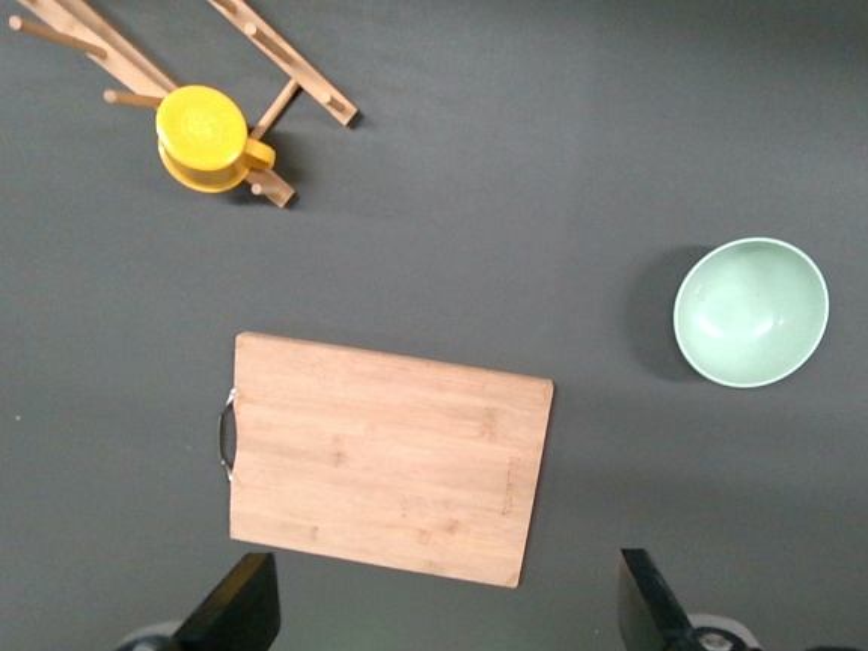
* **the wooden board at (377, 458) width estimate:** 32cm
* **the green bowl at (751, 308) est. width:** 13cm
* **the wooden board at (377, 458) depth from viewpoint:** 62cm
